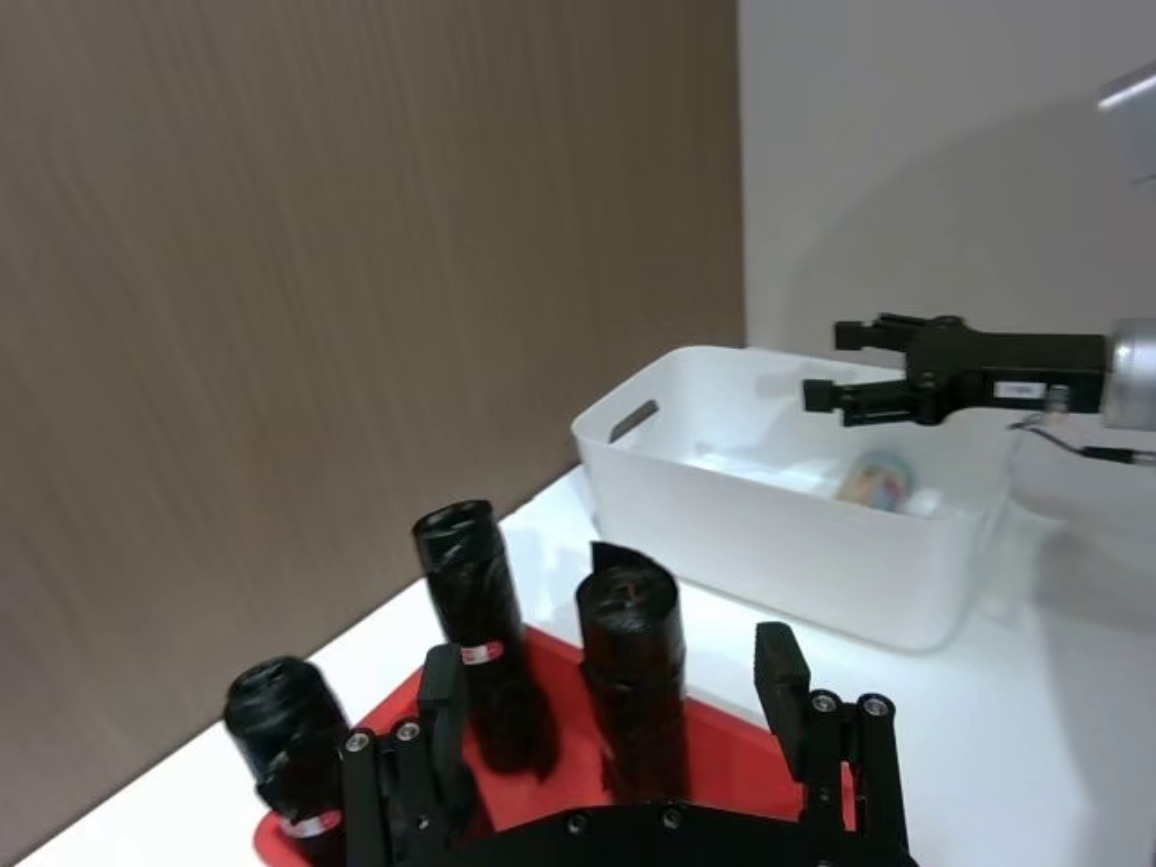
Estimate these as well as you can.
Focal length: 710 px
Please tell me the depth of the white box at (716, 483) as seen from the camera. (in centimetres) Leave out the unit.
47.6
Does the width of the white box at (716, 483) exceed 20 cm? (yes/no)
Yes
